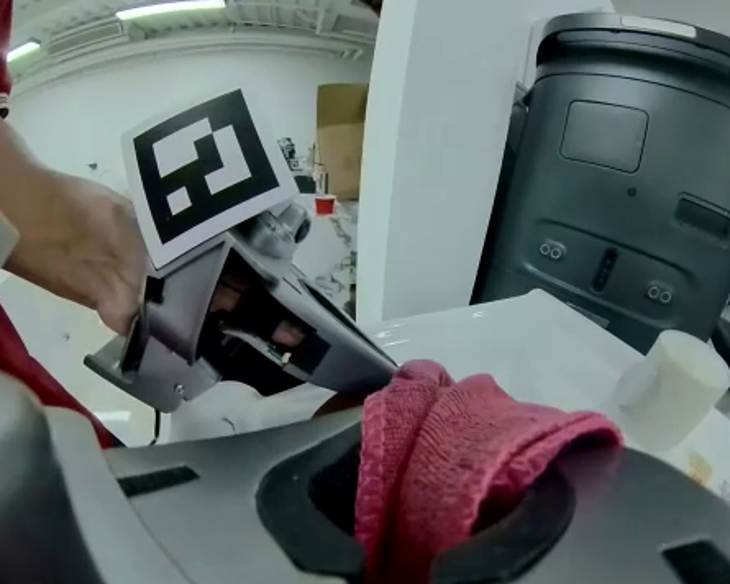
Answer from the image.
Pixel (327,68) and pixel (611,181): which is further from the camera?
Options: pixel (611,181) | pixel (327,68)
pixel (327,68)
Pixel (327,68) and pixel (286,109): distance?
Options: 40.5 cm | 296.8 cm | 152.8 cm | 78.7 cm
78.7 cm
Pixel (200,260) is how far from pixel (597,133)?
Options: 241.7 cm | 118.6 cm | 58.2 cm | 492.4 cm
58.2 cm
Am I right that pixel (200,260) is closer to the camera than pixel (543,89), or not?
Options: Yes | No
Yes
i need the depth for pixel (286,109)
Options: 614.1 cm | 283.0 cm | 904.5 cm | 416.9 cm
283.0 cm
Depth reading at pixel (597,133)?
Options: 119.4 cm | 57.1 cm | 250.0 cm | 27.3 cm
27.3 cm
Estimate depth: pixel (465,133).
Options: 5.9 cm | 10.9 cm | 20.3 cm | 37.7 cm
37.7 cm
